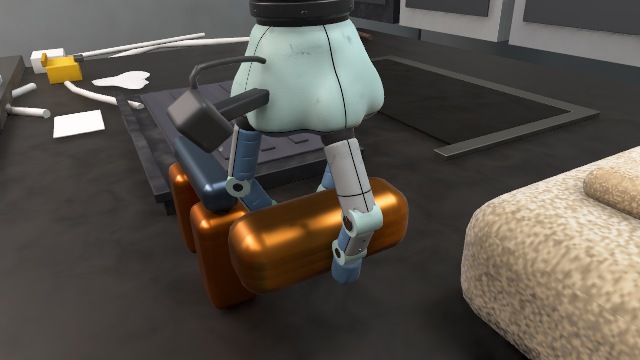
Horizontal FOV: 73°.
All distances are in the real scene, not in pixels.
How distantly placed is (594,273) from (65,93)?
122.3cm

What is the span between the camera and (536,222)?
1.029 ft

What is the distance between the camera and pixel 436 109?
2.851 ft

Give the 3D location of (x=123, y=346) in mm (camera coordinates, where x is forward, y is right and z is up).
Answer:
(375, -169, -143)

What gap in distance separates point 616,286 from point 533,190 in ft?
0.350

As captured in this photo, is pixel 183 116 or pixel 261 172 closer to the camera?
pixel 183 116

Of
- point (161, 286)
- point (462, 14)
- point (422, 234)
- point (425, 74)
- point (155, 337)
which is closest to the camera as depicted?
point (155, 337)

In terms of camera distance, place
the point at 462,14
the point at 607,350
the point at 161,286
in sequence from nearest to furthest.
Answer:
the point at 607,350 → the point at 161,286 → the point at 462,14

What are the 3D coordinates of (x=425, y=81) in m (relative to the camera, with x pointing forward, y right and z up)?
(1.060, 0.256, 0.239)

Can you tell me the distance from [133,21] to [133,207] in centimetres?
258.6

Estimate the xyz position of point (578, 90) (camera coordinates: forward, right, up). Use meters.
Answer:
(0.989, 0.586, 0.203)

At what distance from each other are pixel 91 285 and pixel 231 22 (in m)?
2.893

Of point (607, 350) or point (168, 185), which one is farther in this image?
point (168, 185)

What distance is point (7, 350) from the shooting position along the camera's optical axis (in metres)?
0.375

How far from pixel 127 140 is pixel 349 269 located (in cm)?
66.8

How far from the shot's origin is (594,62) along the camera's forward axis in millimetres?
2458

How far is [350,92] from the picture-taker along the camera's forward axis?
9.31 inches

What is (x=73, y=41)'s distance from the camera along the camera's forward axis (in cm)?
265.6

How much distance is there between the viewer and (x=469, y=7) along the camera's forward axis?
1589 mm

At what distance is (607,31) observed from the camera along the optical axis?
3.913 ft

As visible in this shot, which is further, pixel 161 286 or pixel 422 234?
pixel 422 234

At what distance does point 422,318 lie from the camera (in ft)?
1.283

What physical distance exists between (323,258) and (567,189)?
20.9 centimetres
